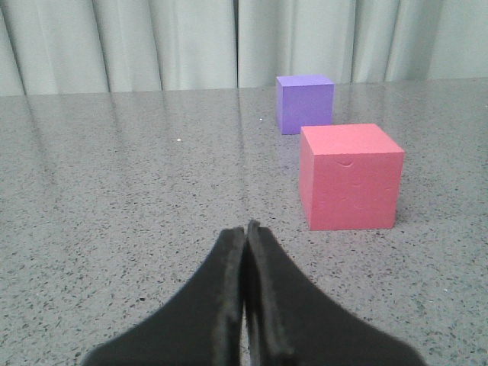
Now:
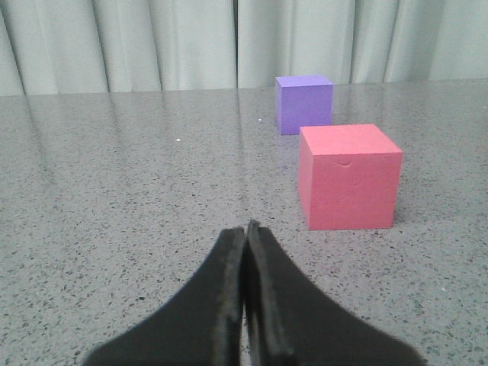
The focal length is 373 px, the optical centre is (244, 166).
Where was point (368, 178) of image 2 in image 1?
[370, 177]
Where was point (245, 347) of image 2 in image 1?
[247, 348]
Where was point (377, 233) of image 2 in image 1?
[378, 233]
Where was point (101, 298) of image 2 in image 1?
[102, 299]
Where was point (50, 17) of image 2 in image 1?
[50, 17]
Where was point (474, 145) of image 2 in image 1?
[476, 144]
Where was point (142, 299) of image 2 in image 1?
[142, 300]
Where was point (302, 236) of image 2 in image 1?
[303, 237]
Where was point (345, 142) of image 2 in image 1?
[346, 142]
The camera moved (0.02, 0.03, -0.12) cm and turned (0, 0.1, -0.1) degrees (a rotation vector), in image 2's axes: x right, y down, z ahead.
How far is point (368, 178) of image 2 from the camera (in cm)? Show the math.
In image 1: (370, 177)
Lens distortion: small
Without the rotation = (370, 177) rotated by (0, -0.1, 0.1) degrees = (369, 177)
Parallax in x = 369 - 368 = 1 px, too small to triangulate
Depth by eye ~ 25.3 cm
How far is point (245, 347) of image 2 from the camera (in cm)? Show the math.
In image 1: (247, 348)
Lens distortion: small
Without the rotation = (247, 348) rotated by (0, -0.1, 0.1) degrees = (246, 348)
Parallax in x = 246 - 245 = 1 px, too small to triangulate
Depth by eye ~ 20.4 cm
